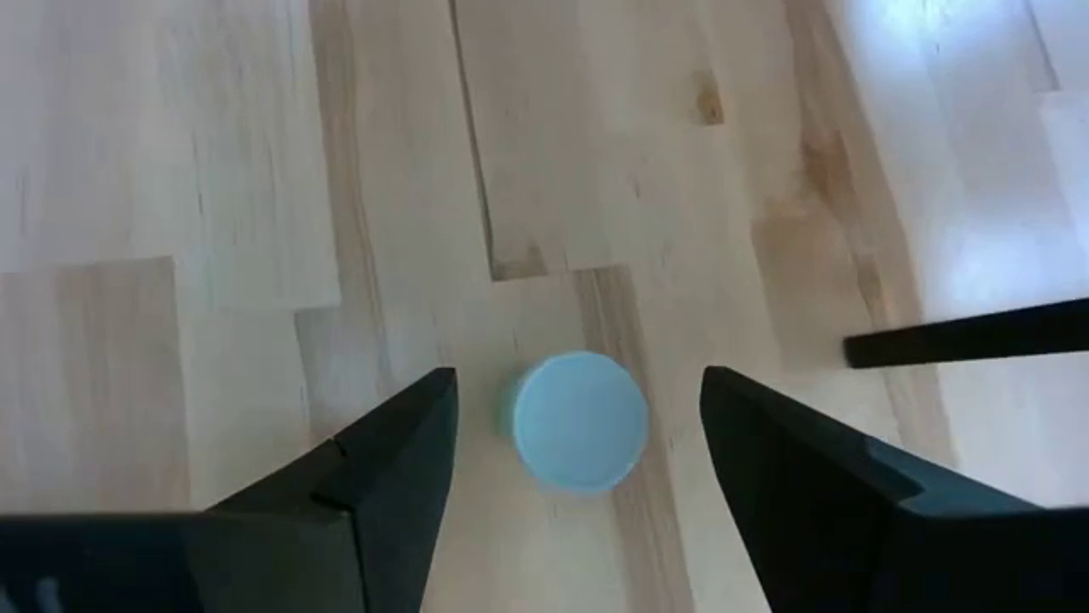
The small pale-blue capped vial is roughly 3 centimeters across.
